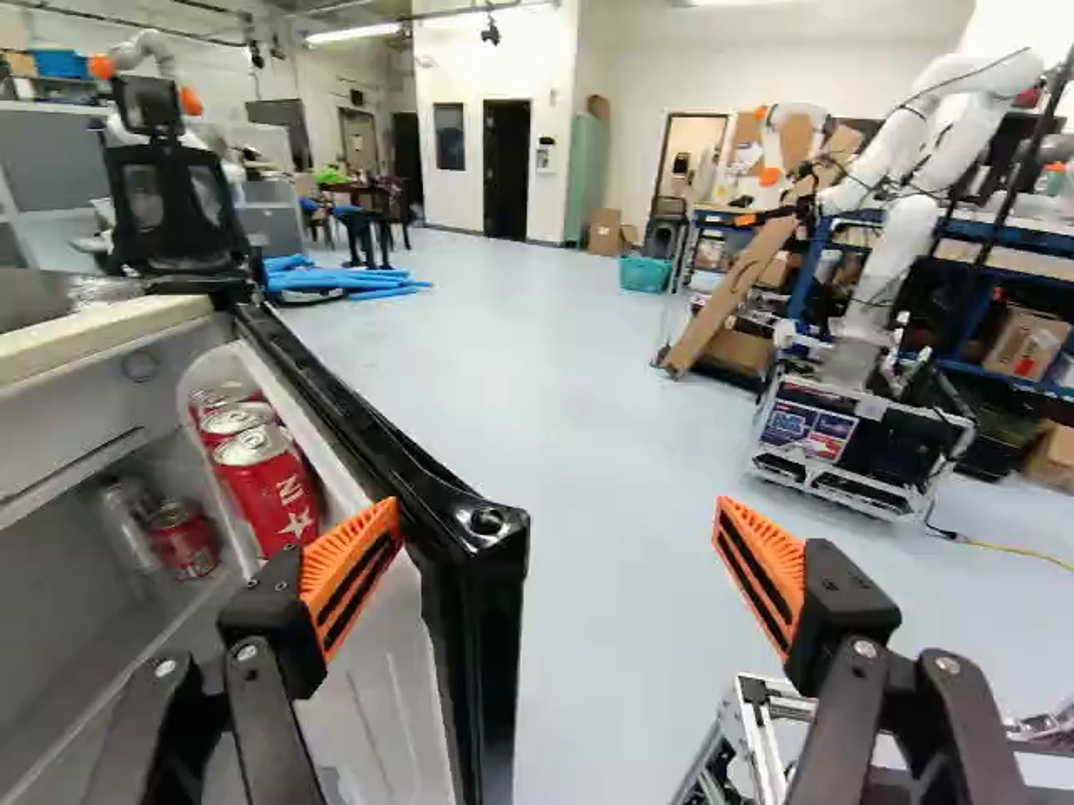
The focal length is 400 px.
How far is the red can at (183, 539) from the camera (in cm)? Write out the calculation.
Actual size ≈ 11.4 cm
Opposite edges: (161, 506), (207, 575)
Apparent size = √((207 - 161)² + (575 - 506)²) = 83 px
Depth = focal length · actual size / apparent size = 400 · 11.4 / 83 = 54.9 cm
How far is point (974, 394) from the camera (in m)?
1.727
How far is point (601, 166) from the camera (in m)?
6.417
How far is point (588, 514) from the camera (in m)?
1.338
